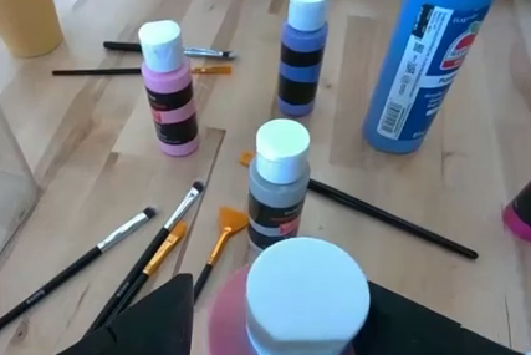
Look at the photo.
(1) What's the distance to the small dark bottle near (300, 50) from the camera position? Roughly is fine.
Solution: approx. 30 centimeters
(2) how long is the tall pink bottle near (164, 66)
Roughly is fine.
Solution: approx. 10 centimeters
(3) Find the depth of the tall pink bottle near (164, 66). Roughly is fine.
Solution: approx. 26 centimeters
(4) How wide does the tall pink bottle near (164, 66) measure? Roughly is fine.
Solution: approx. 3 centimeters
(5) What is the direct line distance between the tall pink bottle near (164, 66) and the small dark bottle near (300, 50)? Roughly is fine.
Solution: approx. 11 centimeters
